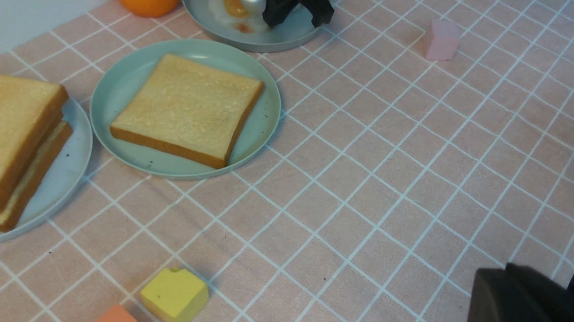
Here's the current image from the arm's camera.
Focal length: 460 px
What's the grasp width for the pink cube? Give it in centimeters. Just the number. 4.6
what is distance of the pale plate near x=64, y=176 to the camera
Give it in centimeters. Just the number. 43.1
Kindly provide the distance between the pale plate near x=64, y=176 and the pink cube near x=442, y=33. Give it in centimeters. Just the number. 44.6
